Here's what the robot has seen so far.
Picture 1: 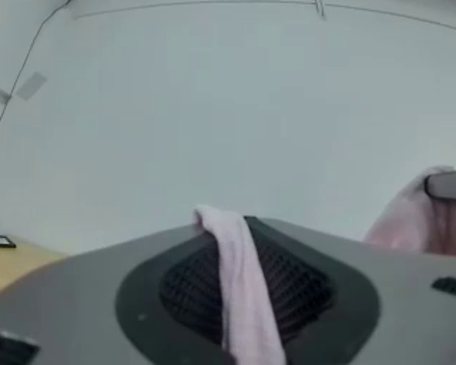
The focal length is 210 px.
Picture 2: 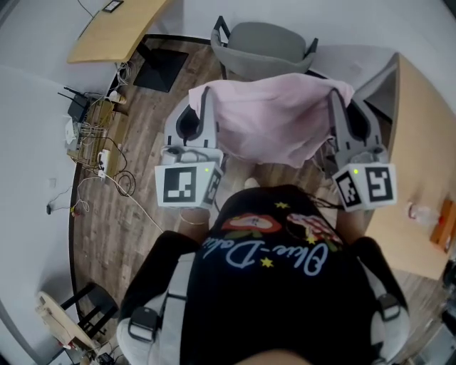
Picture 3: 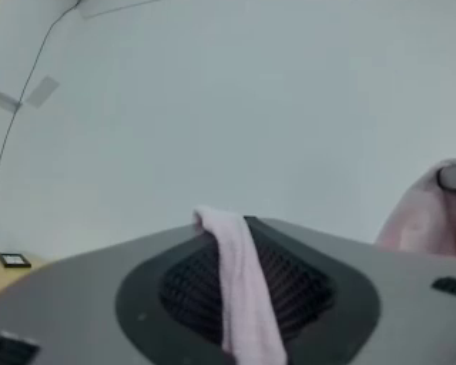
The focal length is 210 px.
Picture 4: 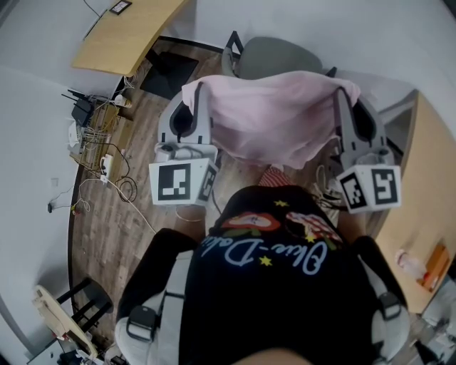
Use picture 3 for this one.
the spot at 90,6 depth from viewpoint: 94.3cm
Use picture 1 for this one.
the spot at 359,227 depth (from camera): 85.0cm
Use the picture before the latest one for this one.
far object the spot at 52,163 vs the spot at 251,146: The spot at 52,163
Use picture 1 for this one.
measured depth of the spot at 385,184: 85.2cm
